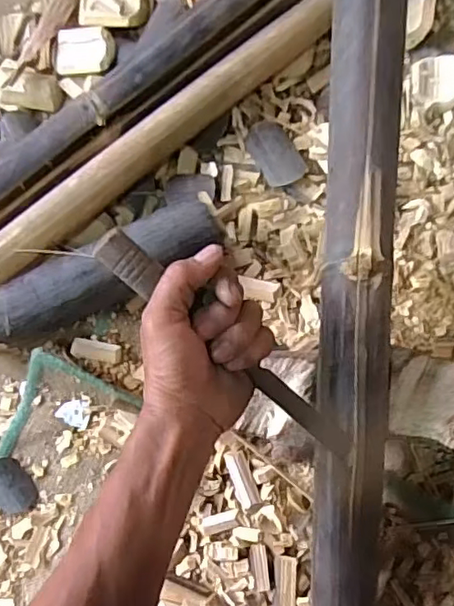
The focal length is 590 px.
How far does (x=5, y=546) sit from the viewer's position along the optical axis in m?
0.51

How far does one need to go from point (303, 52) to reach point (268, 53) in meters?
0.04

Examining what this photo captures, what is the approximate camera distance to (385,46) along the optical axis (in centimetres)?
47.0

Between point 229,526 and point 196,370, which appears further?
point 229,526

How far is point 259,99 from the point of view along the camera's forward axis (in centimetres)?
62.9

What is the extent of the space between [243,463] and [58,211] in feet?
0.94

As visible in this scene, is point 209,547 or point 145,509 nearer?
point 145,509

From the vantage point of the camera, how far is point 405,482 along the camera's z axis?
510mm

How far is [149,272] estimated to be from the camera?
0.41 m

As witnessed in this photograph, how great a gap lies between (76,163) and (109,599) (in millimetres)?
401

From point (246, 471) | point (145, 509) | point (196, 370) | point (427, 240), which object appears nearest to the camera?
point (145, 509)

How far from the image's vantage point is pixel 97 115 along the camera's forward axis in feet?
1.87

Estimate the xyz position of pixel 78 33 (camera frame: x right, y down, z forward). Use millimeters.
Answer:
(-152, -264, 649)

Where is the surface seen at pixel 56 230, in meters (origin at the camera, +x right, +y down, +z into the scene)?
(-0.159, -0.062, 0.561)

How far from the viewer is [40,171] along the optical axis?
568mm

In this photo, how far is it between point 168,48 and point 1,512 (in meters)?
0.46

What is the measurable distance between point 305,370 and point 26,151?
1.057ft

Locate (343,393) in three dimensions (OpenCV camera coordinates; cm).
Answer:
(9.0, 7.2, 45.3)

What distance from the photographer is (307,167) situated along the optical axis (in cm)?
61.2

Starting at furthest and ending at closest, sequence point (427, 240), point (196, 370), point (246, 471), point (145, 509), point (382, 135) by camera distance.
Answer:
point (427, 240) → point (246, 471) → point (382, 135) → point (196, 370) → point (145, 509)

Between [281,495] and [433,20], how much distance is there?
0.48 meters

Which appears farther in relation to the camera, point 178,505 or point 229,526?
point 229,526

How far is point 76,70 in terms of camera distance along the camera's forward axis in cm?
64.4
